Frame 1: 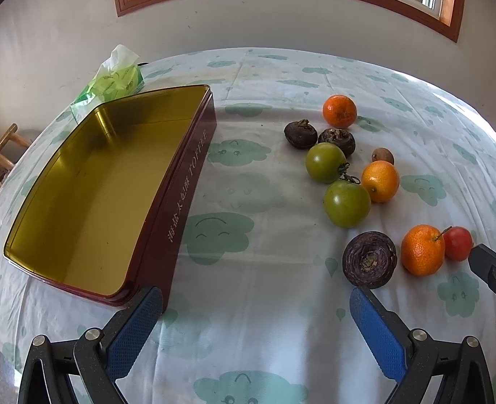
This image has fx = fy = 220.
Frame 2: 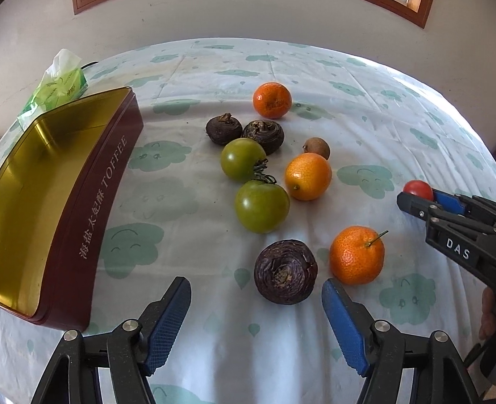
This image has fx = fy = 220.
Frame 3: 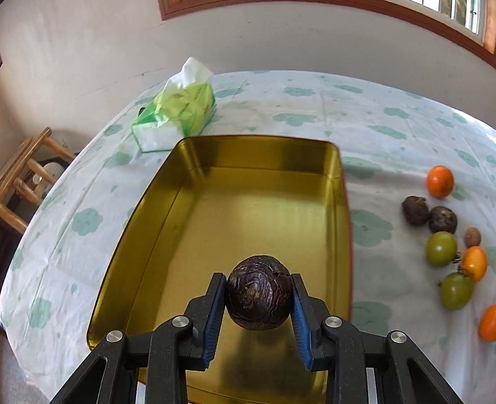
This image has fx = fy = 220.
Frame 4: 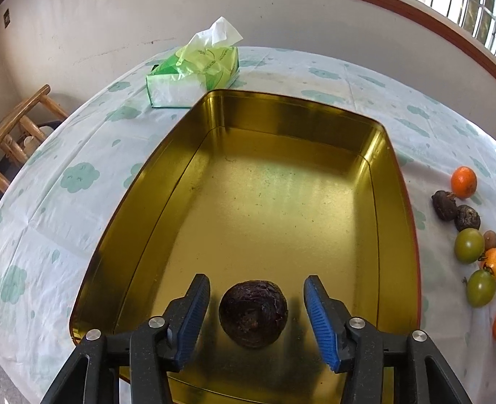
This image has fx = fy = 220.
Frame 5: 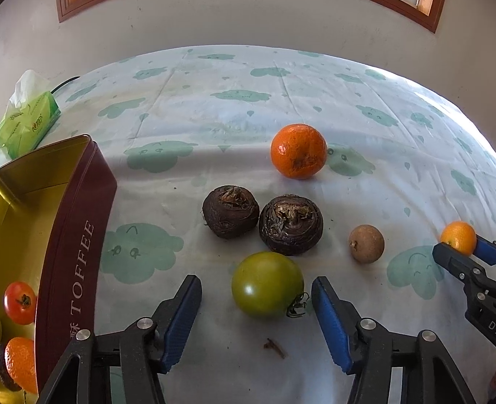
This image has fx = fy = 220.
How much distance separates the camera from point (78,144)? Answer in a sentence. Point (78,144) is at a depth of 0.133 meters.
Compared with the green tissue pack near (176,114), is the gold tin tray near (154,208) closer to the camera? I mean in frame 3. yes
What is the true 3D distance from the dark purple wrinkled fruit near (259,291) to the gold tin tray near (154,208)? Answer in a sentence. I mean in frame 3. The distance separating the dark purple wrinkled fruit near (259,291) and the gold tin tray near (154,208) is roughly 0.144 meters.
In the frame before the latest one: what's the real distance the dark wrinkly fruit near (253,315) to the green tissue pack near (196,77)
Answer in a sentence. A straight line from the dark wrinkly fruit near (253,315) to the green tissue pack near (196,77) would be 0.259 meters long.
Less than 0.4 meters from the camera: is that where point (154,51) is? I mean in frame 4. no
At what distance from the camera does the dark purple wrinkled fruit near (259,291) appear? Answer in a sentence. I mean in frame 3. The scene depth at the dark purple wrinkled fruit near (259,291) is 0.102 meters.
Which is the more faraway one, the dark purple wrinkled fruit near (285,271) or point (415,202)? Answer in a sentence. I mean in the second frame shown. Seen from the camera, of the dark purple wrinkled fruit near (285,271) and point (415,202) the further one is point (415,202).
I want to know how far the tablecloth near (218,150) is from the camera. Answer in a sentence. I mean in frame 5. The tablecloth near (218,150) is at a depth of 0.184 meters.
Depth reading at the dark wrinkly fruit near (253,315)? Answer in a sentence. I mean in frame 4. From the lens, the dark wrinkly fruit near (253,315) is about 0.105 meters away.
